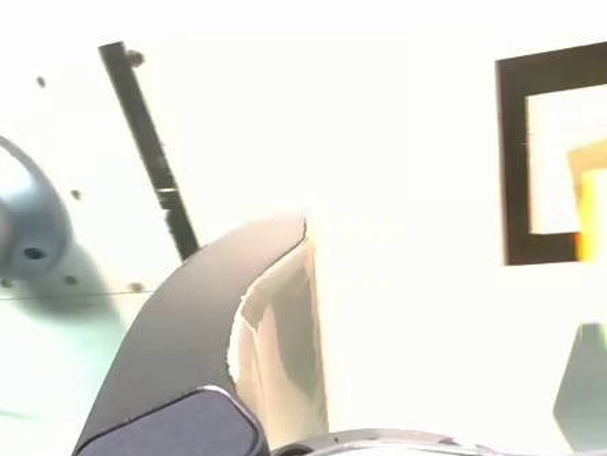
Can you estimate how far the spot at x=366, y=37 is from the spot at x=99, y=451?
[A] 22 cm [B] 11 cm [C] 45 cm [D] 92 cm
Answer: [A] 22 cm
How far away from the viewer does the spot at x=461, y=385 sit?
[A] 67 cm [B] 33 cm [C] 16 cm [D] 138 cm
Answer: [B] 33 cm
Estimate the camera's range to the spot at x=304, y=127.
[A] 56 cm [B] 28 cm
Answer: [B] 28 cm
For this image, determine the depth of the spot at x=99, y=451.
[A] 23 cm [B] 7 cm [C] 13 cm [D] 42 cm
Answer: [B] 7 cm
From where this photo was taken, how far away is the spot at x=366, y=37?
[A] 54 cm [B] 25 cm [C] 12 cm
Answer: [B] 25 cm
What's the depth to the spot at x=518, y=239?
[A] 40 cm [B] 28 cm
Answer: [B] 28 cm
